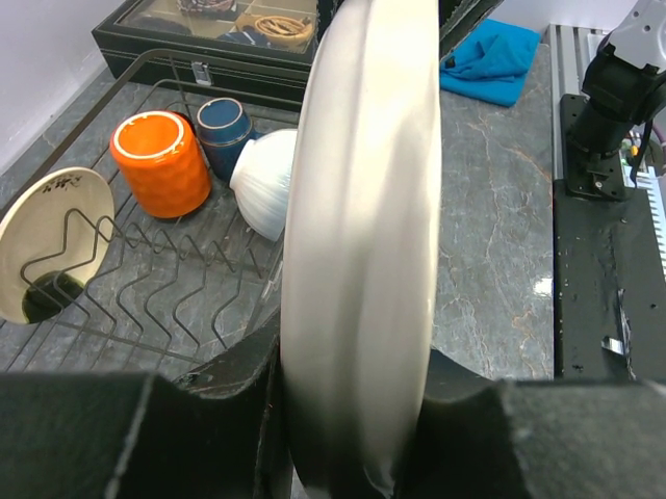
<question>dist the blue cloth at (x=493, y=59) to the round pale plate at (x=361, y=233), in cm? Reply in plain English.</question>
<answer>The distance of the blue cloth at (x=493, y=59) from the round pale plate at (x=361, y=233) is about 64.3 cm.</answer>
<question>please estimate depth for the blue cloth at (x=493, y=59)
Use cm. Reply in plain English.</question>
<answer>The blue cloth at (x=493, y=59) is at a depth of 60.4 cm.</answer>
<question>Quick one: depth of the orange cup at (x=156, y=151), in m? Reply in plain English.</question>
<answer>Looking through the camera, the orange cup at (x=156, y=151) is about 0.411 m away.</answer>
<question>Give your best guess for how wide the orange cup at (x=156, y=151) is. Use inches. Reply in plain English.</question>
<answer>The real-world width of the orange cup at (x=156, y=151) is close to 3.2 in.</answer>
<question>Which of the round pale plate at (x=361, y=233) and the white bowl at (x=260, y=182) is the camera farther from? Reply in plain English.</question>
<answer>Ranking the round pale plate at (x=361, y=233) and the white bowl at (x=260, y=182) by depth, the farther comes out as the white bowl.</answer>
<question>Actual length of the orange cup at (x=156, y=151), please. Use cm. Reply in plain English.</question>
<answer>The object referred to as the orange cup at (x=156, y=151) is roughly 11.4 cm long.</answer>
